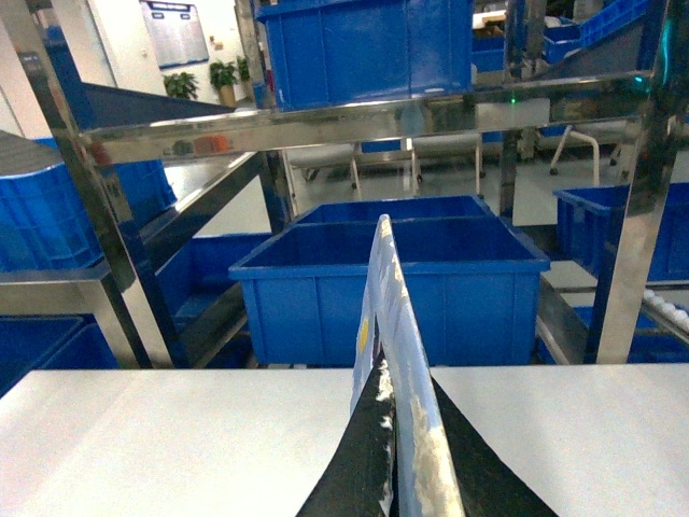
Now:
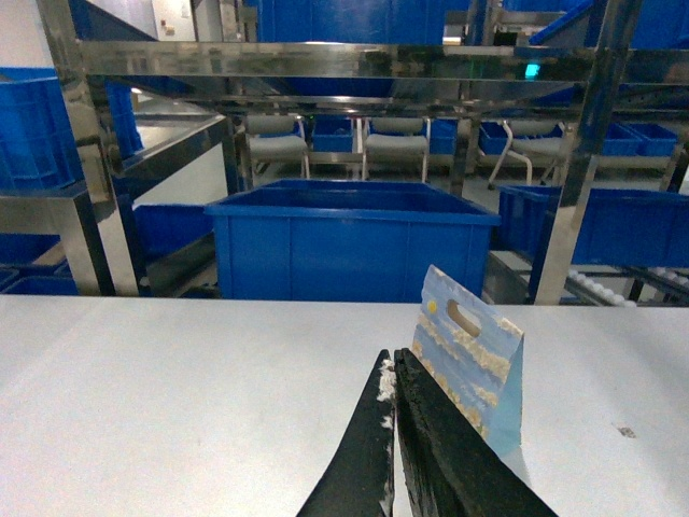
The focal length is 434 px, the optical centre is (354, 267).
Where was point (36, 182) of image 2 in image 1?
[70, 261]
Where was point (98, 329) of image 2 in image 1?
[131, 410]
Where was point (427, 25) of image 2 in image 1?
[453, 45]
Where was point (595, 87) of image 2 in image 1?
[657, 118]
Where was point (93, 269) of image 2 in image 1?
[127, 341]
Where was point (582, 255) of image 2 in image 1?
[661, 270]
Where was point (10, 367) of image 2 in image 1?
[48, 462]
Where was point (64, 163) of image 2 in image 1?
[94, 238]
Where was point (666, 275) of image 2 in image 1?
out of view
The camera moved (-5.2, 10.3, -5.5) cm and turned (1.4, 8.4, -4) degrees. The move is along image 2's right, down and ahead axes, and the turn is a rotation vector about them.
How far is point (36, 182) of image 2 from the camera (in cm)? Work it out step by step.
Match in image 1: (70, 261)
Lens distortion: small
With the camera's turn undone = (70, 261) rotated by (-1.4, -8.4, 4) degrees = (-30, 247)
Shift in x = -30 - 36 = -66 px
Pixels from centre = -30 - 354 = -384 px
Depth = (focal length · move right - pixels from centre · move ahead) / shift = (434 · (-5.2) - (-384) · (-5.5)) / (-66) = (-2256.8 - 2112) / (-66) = -4368.8 / (-66) = 66.2 cm
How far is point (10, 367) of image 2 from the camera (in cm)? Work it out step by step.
Match in image 1: (48, 462)
Lens distortion: small
With the camera's turn undone = (48, 462) rotated by (-1.4, -8.4, 4) degrees = (-80, 474)
Shift in y = 474 - 367 = 107 px
Pixels from centre = 474 - 267 = 207 px
Depth = (focal length · move down - pixels from centre · move ahead) / shift = (434 · 10.3 - 207 · (-5.5)) / 107 = (4470.2 - (-1138.5)) / 107 = 5608.7 / 107 = 52.4 cm
